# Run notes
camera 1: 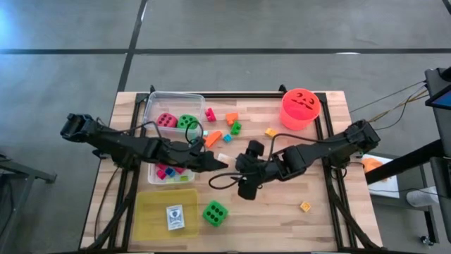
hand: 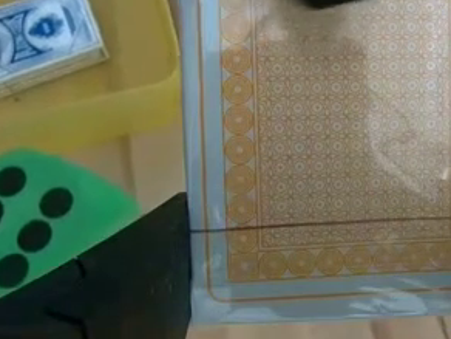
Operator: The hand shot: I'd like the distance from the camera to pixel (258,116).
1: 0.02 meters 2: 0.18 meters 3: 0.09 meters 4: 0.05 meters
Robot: 3
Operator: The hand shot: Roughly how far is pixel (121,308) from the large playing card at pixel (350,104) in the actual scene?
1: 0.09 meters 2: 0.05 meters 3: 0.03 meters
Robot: 2
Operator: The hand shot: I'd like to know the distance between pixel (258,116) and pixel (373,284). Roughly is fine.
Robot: 0.04 meters
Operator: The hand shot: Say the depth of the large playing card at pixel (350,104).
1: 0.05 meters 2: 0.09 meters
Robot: 2
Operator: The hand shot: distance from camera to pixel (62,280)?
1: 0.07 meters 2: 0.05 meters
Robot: 1
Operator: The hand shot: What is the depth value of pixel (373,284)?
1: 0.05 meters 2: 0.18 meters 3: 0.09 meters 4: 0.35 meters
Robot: 3
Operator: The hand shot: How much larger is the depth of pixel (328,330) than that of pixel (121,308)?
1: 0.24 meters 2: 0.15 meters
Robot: 1
